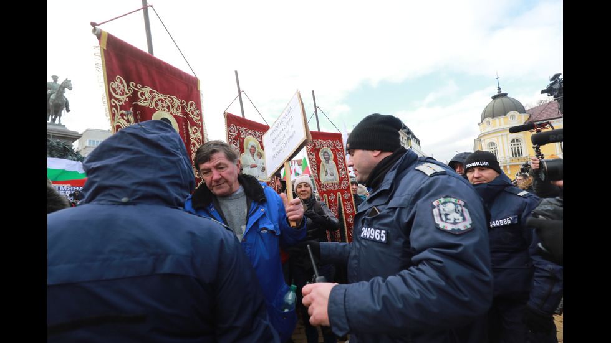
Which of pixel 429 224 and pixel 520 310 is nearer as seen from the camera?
pixel 429 224

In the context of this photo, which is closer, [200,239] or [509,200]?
[200,239]

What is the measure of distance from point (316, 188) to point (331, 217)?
2006mm

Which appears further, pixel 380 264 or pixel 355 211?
pixel 355 211

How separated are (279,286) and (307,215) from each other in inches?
71.7

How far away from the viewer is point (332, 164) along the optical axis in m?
6.28

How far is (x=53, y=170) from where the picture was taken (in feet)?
29.1

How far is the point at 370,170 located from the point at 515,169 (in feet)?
166

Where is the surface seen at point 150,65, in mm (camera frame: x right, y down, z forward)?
(-1427, -982, 2625)

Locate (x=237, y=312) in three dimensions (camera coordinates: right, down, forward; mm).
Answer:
(-290, 599, 1211)

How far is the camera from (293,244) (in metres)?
2.32

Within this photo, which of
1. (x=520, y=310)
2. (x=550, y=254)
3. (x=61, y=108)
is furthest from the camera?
(x=61, y=108)

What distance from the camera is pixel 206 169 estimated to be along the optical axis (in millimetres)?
2234

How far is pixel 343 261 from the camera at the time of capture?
6.64 ft

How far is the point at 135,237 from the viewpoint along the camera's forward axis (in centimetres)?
105

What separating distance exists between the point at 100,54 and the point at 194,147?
1.07 metres

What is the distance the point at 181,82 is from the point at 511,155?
2067 inches

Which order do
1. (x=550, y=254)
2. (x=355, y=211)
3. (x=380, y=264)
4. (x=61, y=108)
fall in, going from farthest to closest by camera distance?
(x=61, y=108) > (x=355, y=211) > (x=380, y=264) > (x=550, y=254)

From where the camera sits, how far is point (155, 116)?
8.36 feet

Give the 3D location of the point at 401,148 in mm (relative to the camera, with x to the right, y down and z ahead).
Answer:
(585, -140, 1730)

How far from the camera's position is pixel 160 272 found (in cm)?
104

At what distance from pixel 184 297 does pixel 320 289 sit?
1.75 feet

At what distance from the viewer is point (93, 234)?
3.34ft
